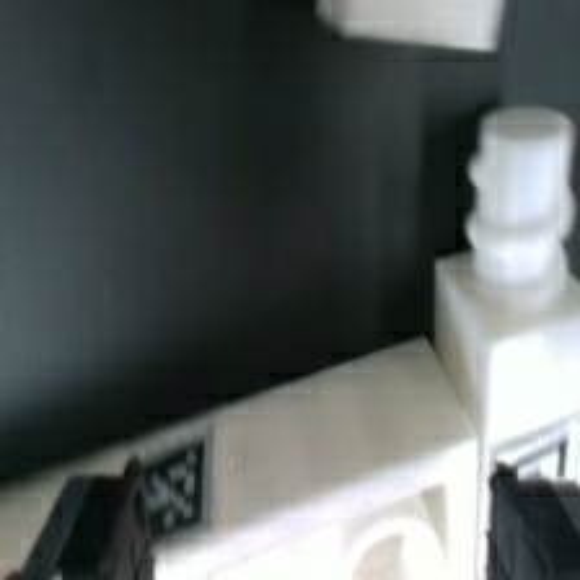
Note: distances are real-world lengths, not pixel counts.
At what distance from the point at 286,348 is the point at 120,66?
62 mm

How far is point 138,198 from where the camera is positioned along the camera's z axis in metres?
0.108

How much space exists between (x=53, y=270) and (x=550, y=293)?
0.129 meters

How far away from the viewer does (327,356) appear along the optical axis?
0.128 metres

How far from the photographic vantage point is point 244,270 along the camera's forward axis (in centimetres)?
11.7

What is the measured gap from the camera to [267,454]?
112 millimetres

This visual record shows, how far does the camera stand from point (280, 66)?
4.14 inches

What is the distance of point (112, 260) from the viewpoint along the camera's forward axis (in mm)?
111

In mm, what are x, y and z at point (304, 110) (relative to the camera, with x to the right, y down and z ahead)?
(3, -26, 109)

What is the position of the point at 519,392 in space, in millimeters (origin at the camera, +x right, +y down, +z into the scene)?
(57, 15, 105)

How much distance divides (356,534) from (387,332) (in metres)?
0.038

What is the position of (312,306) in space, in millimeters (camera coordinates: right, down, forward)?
(5, 4, 123)

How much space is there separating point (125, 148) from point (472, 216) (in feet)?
0.301

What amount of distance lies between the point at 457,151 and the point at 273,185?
0.053m

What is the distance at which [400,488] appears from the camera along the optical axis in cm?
10.4

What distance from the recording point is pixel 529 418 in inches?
4.22

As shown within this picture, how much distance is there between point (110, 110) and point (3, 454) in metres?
0.067

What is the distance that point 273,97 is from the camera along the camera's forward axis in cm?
10.7
